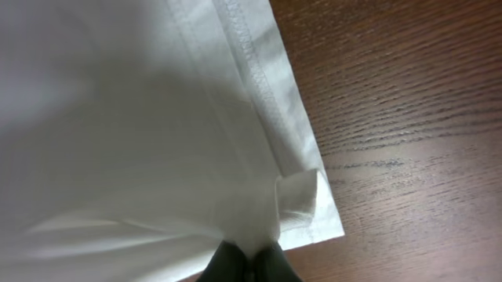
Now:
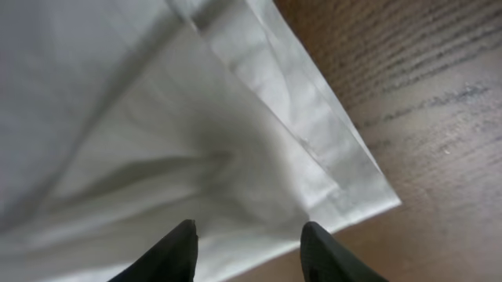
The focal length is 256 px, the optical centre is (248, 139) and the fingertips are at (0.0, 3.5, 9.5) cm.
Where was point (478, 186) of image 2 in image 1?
[389, 221]
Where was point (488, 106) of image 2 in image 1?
[401, 174]
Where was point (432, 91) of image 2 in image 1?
[373, 157]
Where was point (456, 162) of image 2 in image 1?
[379, 203]
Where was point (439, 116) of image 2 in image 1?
[375, 173]
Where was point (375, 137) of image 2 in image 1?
[336, 177]
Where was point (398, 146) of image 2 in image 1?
[349, 186]
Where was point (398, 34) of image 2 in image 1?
[361, 121]
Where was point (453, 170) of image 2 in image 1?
[377, 208]
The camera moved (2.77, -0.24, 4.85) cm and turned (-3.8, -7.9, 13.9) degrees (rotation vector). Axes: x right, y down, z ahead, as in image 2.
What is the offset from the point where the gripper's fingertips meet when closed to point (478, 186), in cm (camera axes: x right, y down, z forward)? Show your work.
In image 1: (389, 221)
Lens distortion: small
Without the rotation = (389, 221) rotated by (3.8, 7.9, -13.9) degrees = (452, 166)
Parallax in x = 452 - 478 = -26 px
Pixels from centre = 452 - 248 = 204 px
Depth = (focal length * move right - pixels from centre * move ahead) / parallax = (256 * 2.77 - 204 * 4.85) / (-26) = (709.12 - 989.4) / (-26) = -280.28 / (-26) = 10.8 cm
Right of the camera = (x - centre x) * depth / focal length = (478 - 248) * 10.8 / 256 = 9.7 cm
Down from the camera = (y - centre y) * depth / focal length = (186 - 139) * 10.8 / 256 = 2.0 cm
Offset = (right, down, depth) - fingertips = (9.7, 2.0, 10.8) - (0.0, 3.5, 9.5) = (9.7, -1.5, 1.3) cm
Between the fingers? no
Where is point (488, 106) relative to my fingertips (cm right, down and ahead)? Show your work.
In image 1: (401, 174)
Lens distortion: small
Without the rotation = (401, 174) rotated by (3.8, 7.9, -13.9) degrees = (455, 114)
Parallax in x = 455 - 488 = -33 px
Pixels from centre = 455 - 248 = 207 px
Depth = (focal length * move right - pixels from centre * move ahead) / parallax = (256 * 2.77 - 207 * 4.85) / (-33) = (709.12 - 1003.95) / (-33) = -294.83 / (-33) = 8.9 cm
Right of the camera = (x - centre x) * depth / focal length = (488 - 248) * 8.9 / 256 = 8.3 cm
Down from the camera = (y - centre y) * depth / focal length = (106 - 139) * 8.9 / 256 = -1.1 cm
Offset = (right, down, depth) - fingertips = (8.3, -1.1, 8.9) - (0.0, 3.5, 9.5) = (8.3, -4.6, -0.6) cm
Between the fingers? no
